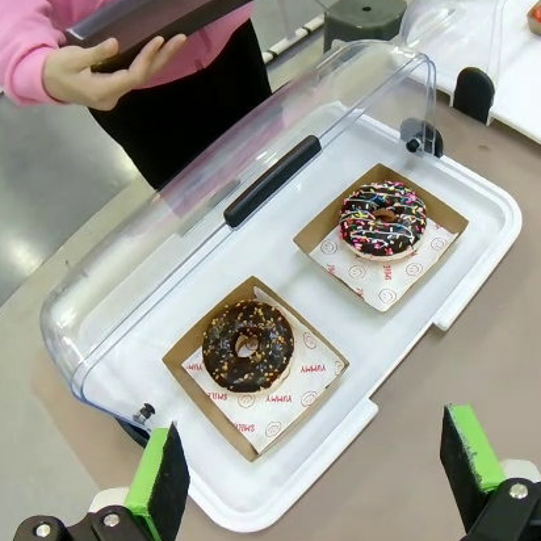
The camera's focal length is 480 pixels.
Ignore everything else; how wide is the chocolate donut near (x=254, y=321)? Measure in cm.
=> 9.1cm
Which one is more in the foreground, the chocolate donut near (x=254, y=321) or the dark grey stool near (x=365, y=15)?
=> the chocolate donut
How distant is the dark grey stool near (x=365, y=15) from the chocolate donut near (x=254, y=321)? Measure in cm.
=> 150.0cm
